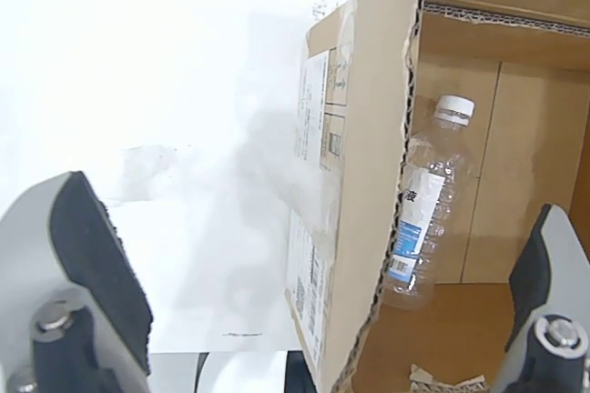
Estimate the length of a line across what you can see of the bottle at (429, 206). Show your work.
True size ≈ 18.1 cm
Edges: (408, 309), (452, 96)
Apparent size = √((452 − 408)² + (309 − 96)²) = 217 px
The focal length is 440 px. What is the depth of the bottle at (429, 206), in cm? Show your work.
Distance = focal length × true size ÷ apparent size = 440 × 18.1 ÷ 217 = 36.7 cm
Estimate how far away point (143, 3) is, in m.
0.330
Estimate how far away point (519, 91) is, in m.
0.413
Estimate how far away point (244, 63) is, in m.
0.357
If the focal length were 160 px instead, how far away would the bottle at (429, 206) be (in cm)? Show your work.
Distance = focal length × true size ÷ apparent size = 160 × 18.1 ÷ 217 = 13.3 cm
